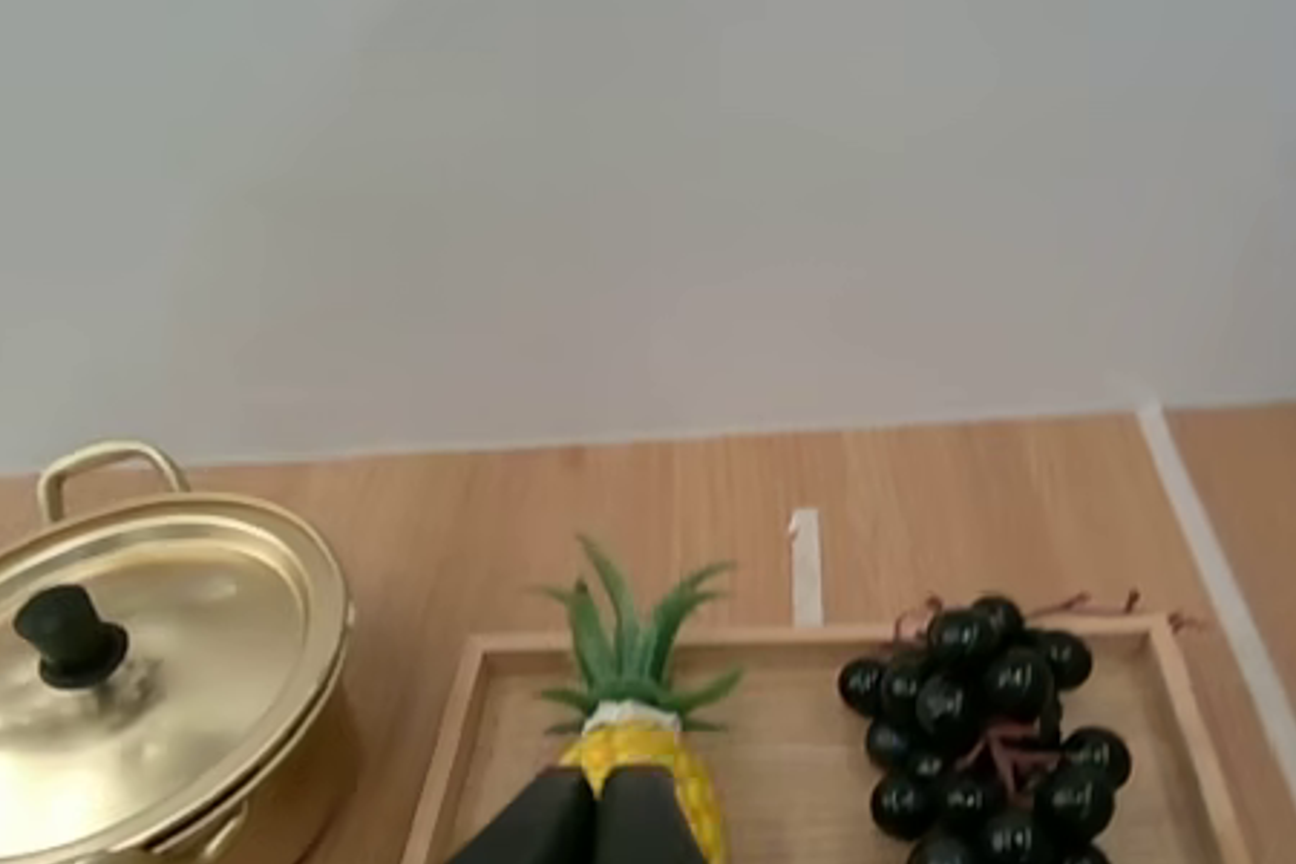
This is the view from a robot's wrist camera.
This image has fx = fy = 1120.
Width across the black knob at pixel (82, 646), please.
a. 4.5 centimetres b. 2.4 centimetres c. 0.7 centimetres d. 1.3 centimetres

b

